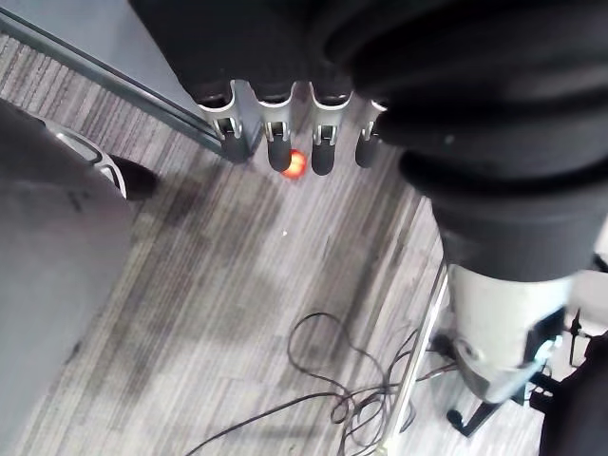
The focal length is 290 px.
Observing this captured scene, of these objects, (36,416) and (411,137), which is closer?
(411,137)

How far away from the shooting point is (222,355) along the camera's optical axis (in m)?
0.638

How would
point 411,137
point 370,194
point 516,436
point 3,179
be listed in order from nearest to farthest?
point 411,137, point 3,179, point 370,194, point 516,436

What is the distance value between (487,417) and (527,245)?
1.135 meters

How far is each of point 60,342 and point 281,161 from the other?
0.141 m

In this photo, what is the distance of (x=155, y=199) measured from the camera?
0.557 m

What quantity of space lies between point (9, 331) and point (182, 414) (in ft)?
2.154

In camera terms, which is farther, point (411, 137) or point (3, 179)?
point (3, 179)

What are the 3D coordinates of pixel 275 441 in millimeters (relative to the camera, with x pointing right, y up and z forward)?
(-92, -501, 709)

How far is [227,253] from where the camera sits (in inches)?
24.38

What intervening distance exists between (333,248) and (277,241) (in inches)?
5.67

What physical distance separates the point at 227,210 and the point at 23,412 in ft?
1.706

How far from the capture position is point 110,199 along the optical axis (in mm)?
163

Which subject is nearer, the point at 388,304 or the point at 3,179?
the point at 3,179

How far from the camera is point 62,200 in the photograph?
122mm

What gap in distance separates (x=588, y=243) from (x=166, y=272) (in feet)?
2.042

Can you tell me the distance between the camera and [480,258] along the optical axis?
0.088m

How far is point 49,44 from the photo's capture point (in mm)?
402

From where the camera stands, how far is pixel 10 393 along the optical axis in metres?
0.095

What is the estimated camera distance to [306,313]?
70.4cm

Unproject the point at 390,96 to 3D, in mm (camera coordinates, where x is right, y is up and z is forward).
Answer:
(17, 31, 63)

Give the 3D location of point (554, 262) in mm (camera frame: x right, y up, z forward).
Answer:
(75, -8, 89)

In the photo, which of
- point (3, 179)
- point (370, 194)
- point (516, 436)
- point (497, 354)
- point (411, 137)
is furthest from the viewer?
point (516, 436)
